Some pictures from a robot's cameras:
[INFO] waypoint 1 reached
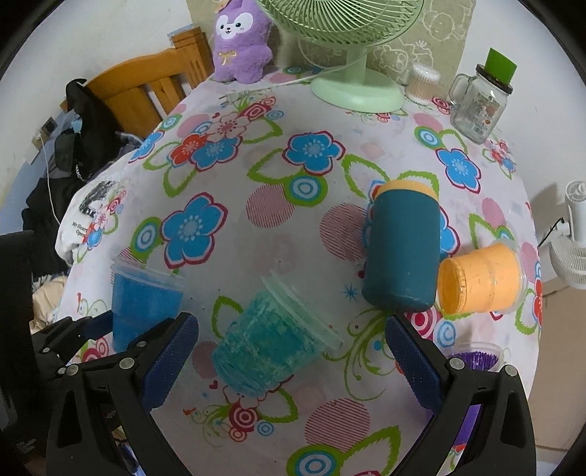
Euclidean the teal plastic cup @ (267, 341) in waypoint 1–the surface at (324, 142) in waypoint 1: 253 millimetres
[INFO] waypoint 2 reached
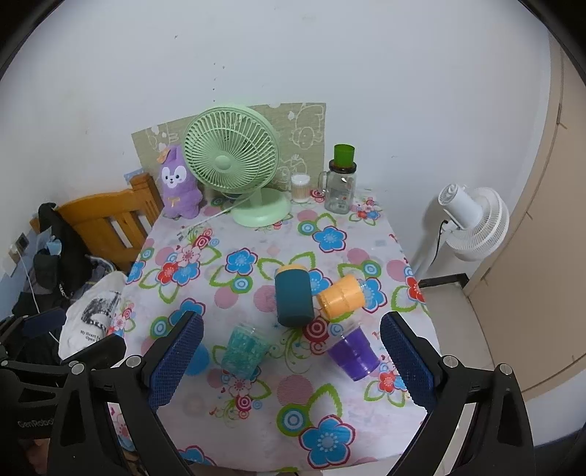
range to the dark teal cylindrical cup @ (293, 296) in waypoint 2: 383 millimetres
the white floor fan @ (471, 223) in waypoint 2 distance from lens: 578 millimetres
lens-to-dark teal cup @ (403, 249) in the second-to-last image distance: 157 millimetres
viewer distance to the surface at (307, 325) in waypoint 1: 127 millimetres
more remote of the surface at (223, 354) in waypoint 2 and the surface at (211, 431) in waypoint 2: The surface at (223, 354) in waypoint 2
